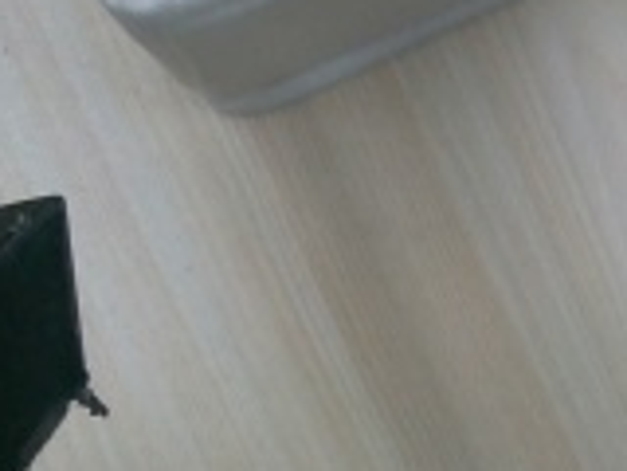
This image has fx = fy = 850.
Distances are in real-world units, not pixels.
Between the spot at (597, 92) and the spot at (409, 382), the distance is 9.9 centimetres.
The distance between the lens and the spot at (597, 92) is 23.8 centimetres.
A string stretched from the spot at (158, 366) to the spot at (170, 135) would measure 6.2 centimetres.
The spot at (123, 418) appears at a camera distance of 23.8 centimetres.
